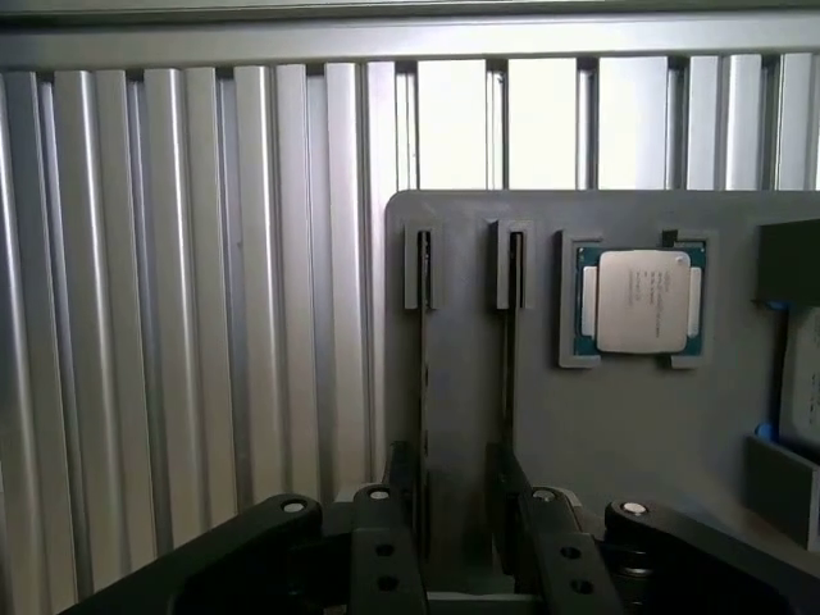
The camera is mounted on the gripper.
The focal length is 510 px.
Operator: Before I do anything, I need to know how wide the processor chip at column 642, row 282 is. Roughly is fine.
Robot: 37mm
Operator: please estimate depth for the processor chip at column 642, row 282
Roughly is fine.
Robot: 205mm
